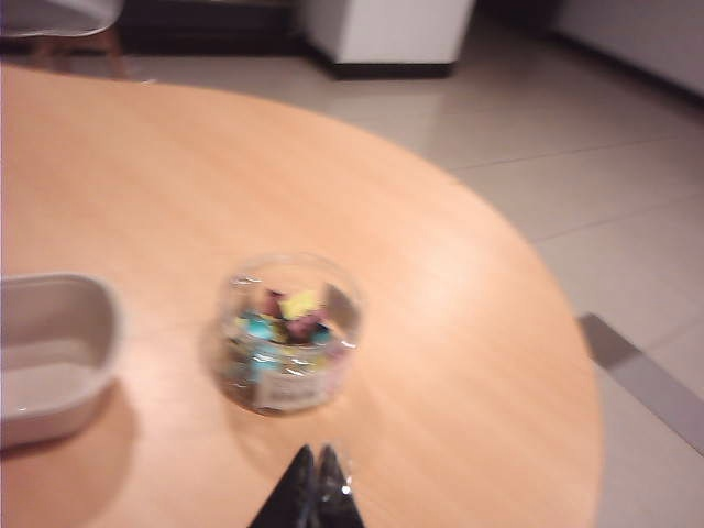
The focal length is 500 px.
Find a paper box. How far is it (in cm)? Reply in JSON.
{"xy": [55, 352], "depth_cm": 33.8}
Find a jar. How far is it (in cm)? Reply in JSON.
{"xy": [288, 329], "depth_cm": 35.7}
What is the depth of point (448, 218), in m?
0.578
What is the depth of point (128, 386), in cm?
33.1
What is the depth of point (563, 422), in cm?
37.3
